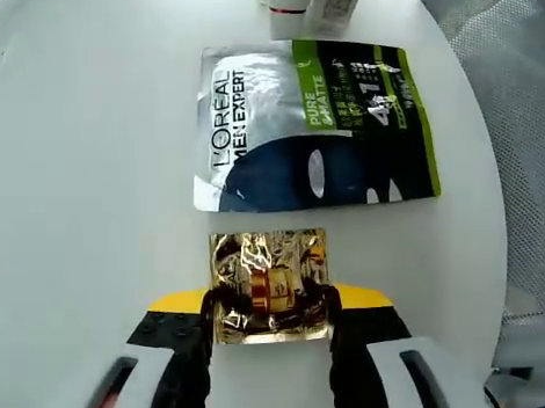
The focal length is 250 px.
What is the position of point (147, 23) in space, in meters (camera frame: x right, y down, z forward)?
(-0.106, -0.153, 0.149)

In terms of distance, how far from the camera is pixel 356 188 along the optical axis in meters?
0.134

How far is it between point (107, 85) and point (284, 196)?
0.515ft

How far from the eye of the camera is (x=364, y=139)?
0.449ft

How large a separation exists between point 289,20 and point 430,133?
12.6cm

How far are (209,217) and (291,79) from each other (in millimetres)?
98

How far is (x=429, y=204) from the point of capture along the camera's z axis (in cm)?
14.0

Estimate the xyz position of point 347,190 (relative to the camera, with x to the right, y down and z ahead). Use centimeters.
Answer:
(4.2, -0.7, 13.3)

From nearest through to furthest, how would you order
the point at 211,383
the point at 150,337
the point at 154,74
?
the point at 150,337
the point at 211,383
the point at 154,74

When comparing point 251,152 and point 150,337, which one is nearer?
point 150,337

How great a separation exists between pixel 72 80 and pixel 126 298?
0.185 meters

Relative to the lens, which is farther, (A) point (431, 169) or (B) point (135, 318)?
(A) point (431, 169)

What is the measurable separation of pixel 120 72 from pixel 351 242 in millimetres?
203

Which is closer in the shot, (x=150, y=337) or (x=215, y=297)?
(x=150, y=337)

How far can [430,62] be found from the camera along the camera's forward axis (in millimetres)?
158

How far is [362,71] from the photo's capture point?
0.482ft

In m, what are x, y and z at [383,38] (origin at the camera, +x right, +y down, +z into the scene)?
(0.097, -0.135, 0.157)

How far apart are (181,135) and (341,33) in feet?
0.473

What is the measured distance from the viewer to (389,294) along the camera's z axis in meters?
0.132

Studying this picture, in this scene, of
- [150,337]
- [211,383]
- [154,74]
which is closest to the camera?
[150,337]

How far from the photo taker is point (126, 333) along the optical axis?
0.394ft

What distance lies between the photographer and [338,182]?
0.133m

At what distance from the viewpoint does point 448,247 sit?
0.138 metres
